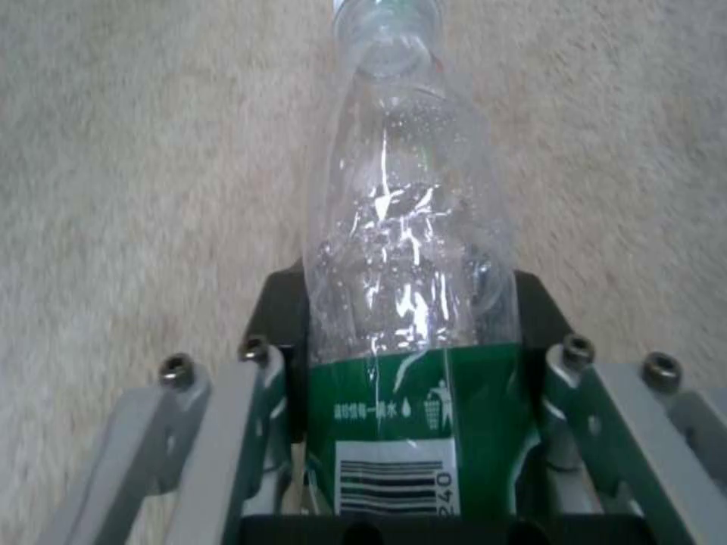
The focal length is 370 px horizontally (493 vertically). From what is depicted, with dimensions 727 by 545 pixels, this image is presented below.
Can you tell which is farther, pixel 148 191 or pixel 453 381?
pixel 148 191

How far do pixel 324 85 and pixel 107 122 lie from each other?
0.369 feet

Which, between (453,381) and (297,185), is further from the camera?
(297,185)

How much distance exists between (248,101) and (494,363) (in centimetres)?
16.7

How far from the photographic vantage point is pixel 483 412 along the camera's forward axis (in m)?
0.084

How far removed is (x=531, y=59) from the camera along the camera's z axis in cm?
18.8

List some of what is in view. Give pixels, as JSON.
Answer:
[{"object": "bottle", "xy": [408, 228]}]

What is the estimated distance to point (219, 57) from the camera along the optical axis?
0.201 metres

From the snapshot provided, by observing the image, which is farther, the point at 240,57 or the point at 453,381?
the point at 240,57

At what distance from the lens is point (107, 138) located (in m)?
0.187

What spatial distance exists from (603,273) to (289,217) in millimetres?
143

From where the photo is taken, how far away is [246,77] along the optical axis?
0.200m

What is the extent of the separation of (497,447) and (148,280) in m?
0.160

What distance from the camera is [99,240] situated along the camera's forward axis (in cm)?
17.5

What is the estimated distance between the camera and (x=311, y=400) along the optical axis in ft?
0.304

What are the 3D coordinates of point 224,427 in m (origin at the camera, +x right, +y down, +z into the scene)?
(-0.025, 0.021, 0.067)

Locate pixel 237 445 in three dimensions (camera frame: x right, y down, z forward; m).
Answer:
(-0.022, 0.023, 0.064)

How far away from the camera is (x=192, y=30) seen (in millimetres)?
203
